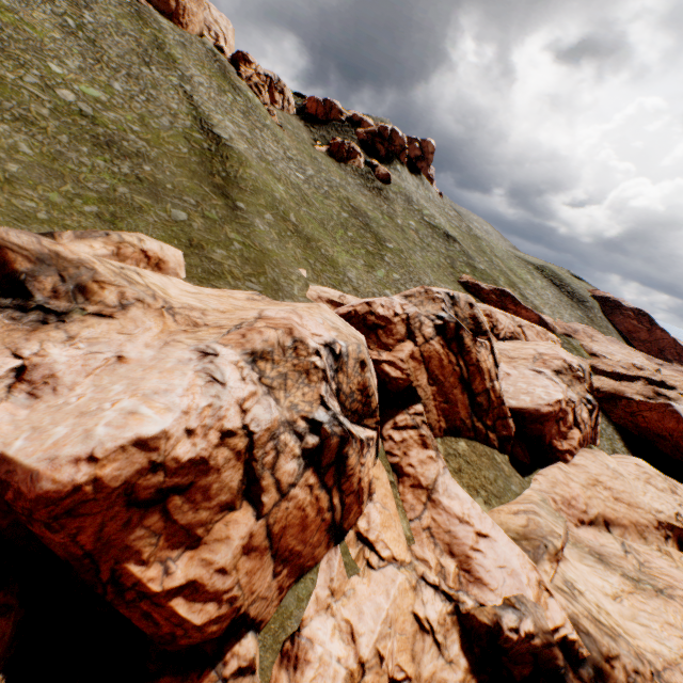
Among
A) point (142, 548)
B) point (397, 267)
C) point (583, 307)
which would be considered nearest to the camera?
point (142, 548)

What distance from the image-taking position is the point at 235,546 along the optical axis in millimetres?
10422

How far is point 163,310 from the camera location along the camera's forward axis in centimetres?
1602

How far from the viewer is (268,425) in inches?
460

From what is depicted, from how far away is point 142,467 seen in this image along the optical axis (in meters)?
8.77

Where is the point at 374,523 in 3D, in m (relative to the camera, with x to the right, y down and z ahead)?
(1.59, 8.88, 16.67)

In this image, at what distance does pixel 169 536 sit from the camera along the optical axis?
9.70m

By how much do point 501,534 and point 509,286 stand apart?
50.7 meters

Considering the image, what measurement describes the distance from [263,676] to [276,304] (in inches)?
637

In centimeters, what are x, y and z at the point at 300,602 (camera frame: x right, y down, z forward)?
(-159, 1011, 1323)

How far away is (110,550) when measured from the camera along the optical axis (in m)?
8.80

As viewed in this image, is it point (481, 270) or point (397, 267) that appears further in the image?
point (481, 270)

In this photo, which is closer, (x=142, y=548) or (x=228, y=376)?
(x=142, y=548)

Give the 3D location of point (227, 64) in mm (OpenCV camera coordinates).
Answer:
(-16786, -40902, 50438)

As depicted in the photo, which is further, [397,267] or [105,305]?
[397,267]

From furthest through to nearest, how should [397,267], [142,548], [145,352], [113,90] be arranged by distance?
[397,267]
[113,90]
[145,352]
[142,548]

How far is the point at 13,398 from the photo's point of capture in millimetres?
10594

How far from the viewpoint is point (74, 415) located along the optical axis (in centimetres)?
987

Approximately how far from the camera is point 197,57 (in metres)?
45.0

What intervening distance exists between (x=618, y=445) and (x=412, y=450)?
31.9m

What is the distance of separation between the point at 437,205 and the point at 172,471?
74165mm

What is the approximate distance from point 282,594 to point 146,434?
8.70 m

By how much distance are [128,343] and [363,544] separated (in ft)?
44.4
